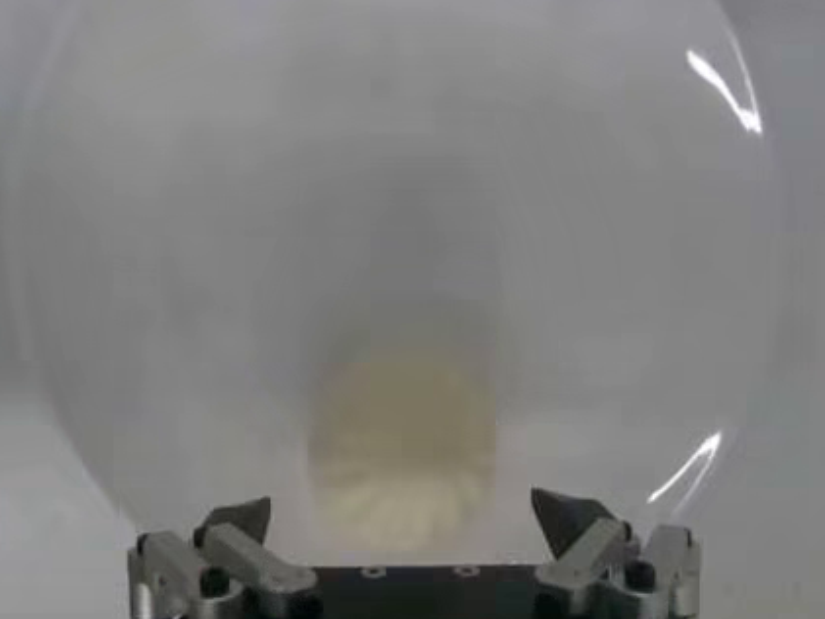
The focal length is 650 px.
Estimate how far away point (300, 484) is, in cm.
27.1
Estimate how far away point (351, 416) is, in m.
0.273
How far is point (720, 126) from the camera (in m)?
0.280
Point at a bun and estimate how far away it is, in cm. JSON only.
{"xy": [402, 441], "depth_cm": 27.9}
